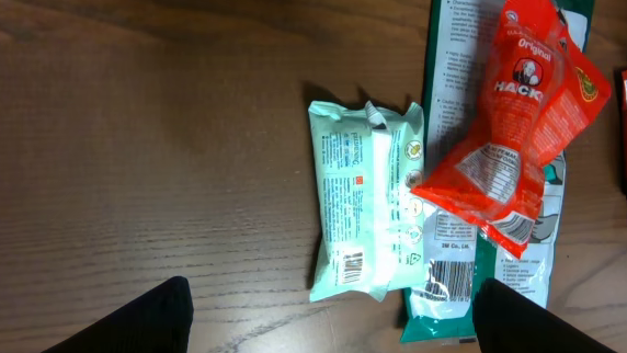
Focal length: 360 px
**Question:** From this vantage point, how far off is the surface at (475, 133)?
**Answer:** 9.3 inches

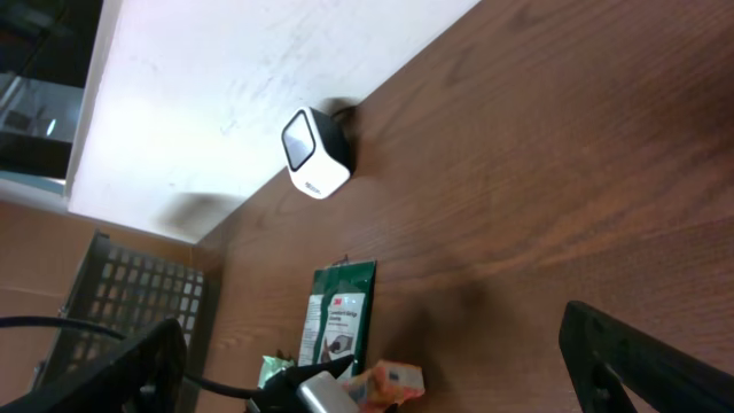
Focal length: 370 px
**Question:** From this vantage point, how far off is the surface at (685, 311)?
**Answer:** 8.6 inches

